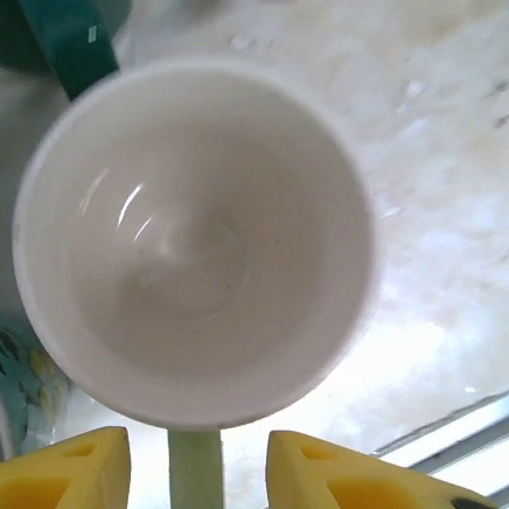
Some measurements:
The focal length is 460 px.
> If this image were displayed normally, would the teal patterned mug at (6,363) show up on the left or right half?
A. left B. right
A
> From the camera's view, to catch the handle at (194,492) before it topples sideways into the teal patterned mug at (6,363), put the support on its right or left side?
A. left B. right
A
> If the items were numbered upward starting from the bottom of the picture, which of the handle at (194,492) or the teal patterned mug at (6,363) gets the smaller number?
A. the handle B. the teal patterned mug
A
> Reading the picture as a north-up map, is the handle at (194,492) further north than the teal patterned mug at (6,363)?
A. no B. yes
A
